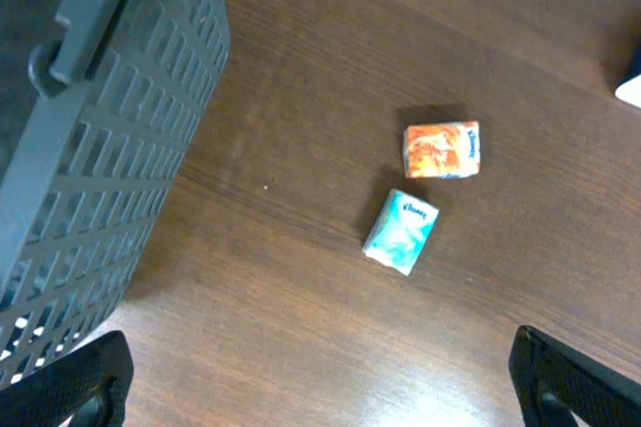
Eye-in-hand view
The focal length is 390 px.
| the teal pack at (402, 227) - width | 0.054 m |
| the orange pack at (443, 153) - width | 0.054 m |
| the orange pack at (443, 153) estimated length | 0.076 m |
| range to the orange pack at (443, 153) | 0.395 m |
